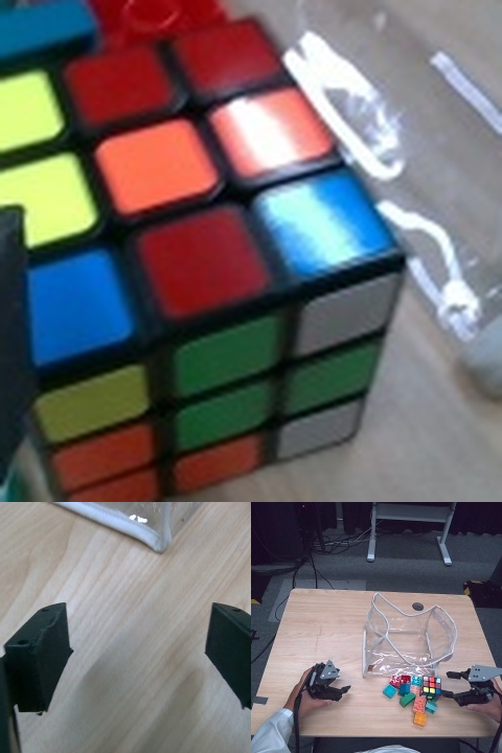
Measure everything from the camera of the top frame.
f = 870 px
Would point x=13, y=480 be more than 7 cm from the camera in this shot? Answer yes or no.

yes

The puzzle cube @ x=178, y=251 — depth (centimetres)? Digits only.

12.1

Depth reading at point x=58, y=138 (centimetres)? Digits only.

13.4

How far is point x=227, y=407 located from the puzzle cube @ x=178, y=251 (centimetres)? Digits only.

2.9

How far is point x=13, y=480 located from point x=162, y=207 (centimetres)? Digits only.

6.1

I need to know which of point x=70, y=74 and point x=218, y=294 is farther from the camera.

point x=70, y=74

If you measured from the camera, how much farther would point x=227, y=407 be than point x=134, y=315 (centimetres)? Digits only.

2.0

